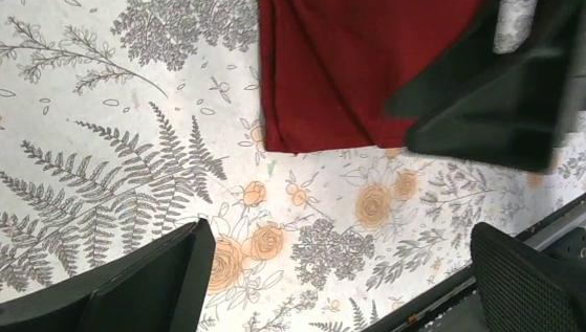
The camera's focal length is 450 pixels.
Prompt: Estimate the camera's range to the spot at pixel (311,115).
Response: I'd estimate 35.3 cm.

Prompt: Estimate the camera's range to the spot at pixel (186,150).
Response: I'd estimate 31.1 cm.

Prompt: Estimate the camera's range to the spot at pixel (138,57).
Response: I'd estimate 29.2 cm.

